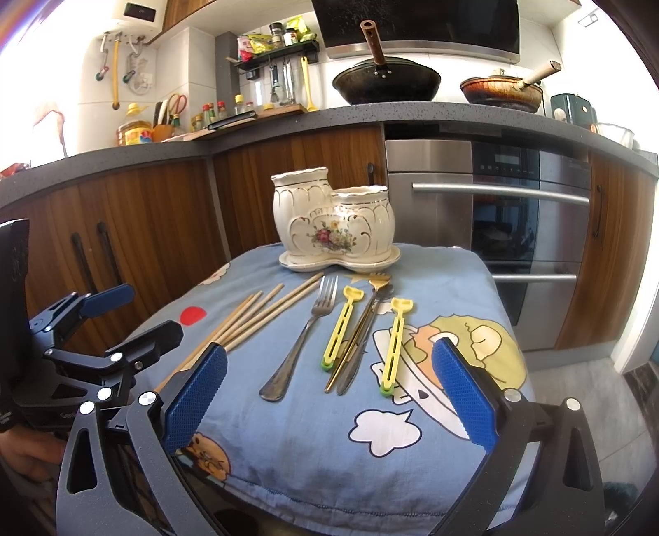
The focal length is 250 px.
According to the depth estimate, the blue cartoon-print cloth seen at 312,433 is 14.2 centimeters from the camera.
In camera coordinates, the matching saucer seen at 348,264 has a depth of 34.6 centimeters.
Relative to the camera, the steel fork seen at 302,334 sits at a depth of 24.5 centimeters.
